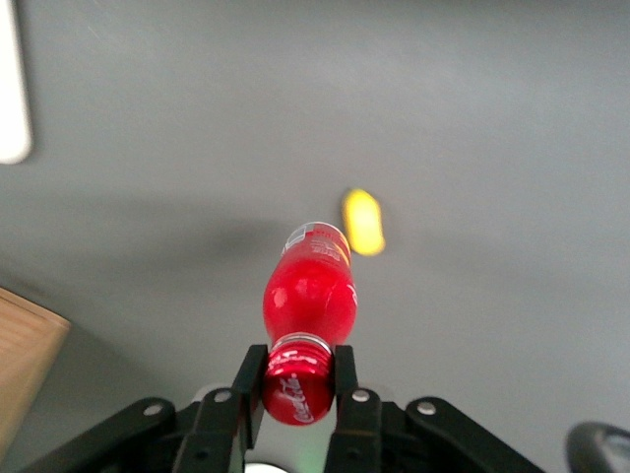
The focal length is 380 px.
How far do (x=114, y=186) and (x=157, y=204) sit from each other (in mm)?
58

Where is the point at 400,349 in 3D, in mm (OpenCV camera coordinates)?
(127, 177, 597)

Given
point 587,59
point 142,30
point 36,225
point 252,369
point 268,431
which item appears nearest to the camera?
point 252,369

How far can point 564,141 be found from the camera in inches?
20.06

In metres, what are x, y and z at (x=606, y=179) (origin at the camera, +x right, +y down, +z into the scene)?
(0.405, -0.080, 0.529)

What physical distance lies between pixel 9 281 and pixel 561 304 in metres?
0.821

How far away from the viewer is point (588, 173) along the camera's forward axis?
52.5cm

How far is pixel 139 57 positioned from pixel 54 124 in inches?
5.48

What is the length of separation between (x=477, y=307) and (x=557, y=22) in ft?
1.298

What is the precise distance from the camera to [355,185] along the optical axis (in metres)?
0.514

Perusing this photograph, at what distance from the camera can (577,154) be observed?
516 mm

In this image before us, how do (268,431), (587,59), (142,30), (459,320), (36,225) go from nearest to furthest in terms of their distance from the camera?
(142,30), (587,59), (36,225), (459,320), (268,431)

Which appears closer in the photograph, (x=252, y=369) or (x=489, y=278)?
(x=252, y=369)

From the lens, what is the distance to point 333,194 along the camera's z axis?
51.6 centimetres

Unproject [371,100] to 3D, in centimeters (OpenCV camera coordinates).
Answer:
(6.6, -17.4, 48.1)

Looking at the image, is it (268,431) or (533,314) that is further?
(268,431)

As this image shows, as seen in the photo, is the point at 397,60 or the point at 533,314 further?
the point at 533,314

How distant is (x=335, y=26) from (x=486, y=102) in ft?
0.710

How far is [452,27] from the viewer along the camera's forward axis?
1.507 ft

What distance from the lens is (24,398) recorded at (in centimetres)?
54.1

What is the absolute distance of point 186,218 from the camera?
51.7 centimetres

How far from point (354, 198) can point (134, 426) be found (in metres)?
0.420

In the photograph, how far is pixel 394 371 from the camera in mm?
609
